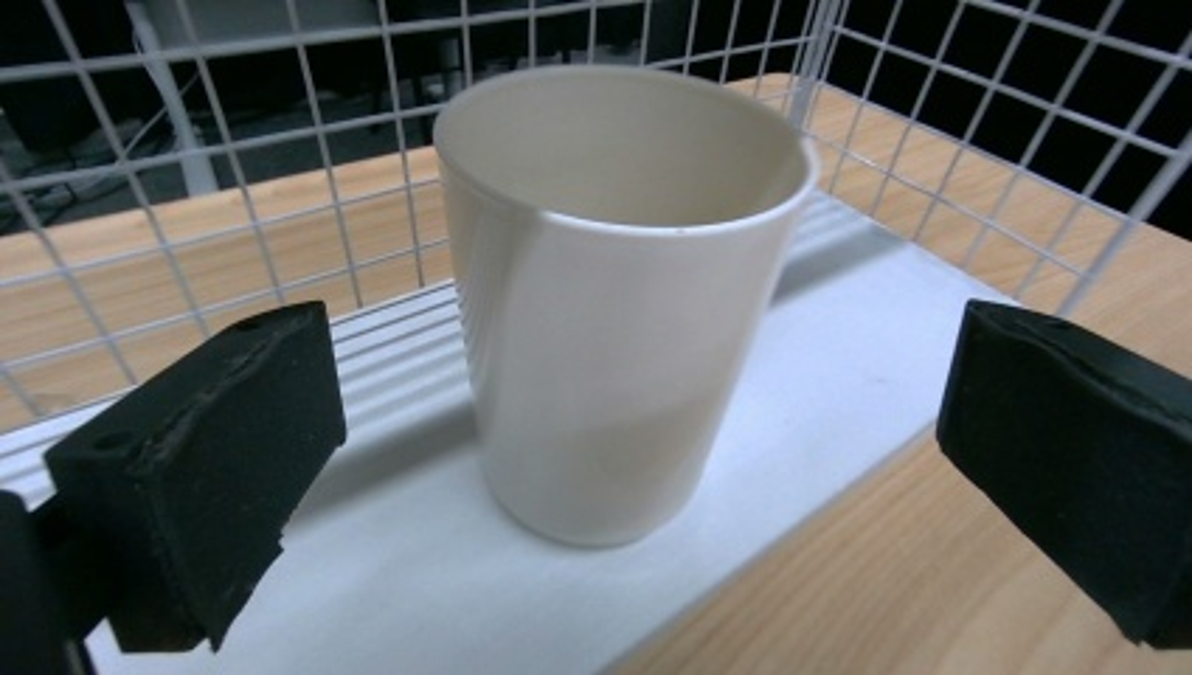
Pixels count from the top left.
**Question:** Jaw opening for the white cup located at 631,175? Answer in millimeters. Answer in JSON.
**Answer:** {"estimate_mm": 62}

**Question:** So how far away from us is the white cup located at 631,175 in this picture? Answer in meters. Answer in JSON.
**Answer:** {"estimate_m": 0.157}

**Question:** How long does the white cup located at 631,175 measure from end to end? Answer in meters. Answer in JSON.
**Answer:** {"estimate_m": 0.113}

